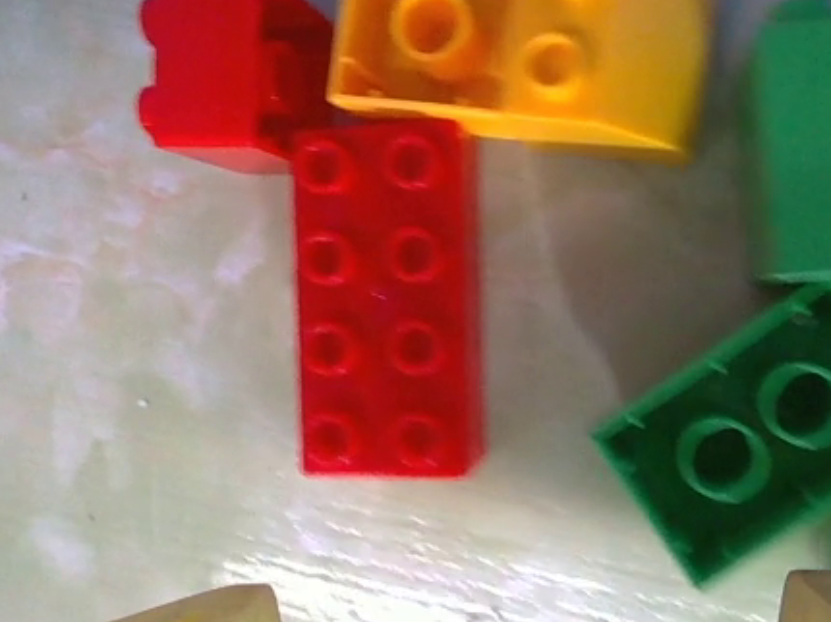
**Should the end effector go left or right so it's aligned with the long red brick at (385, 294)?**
Left.

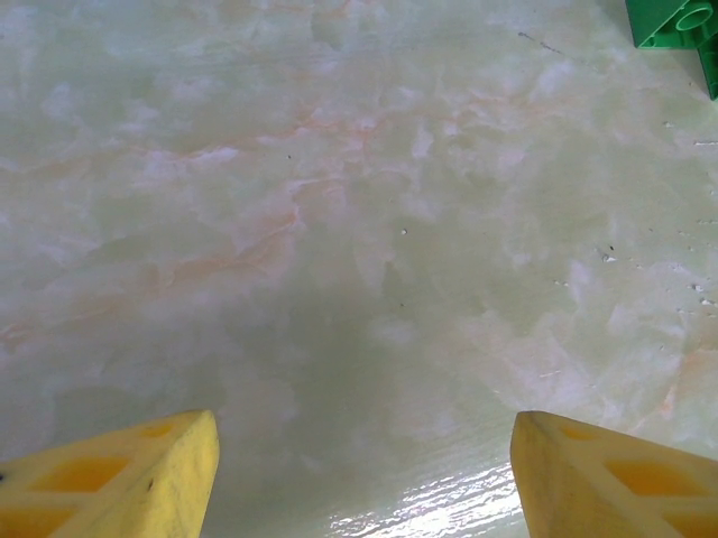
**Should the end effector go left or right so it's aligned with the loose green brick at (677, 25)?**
Right.

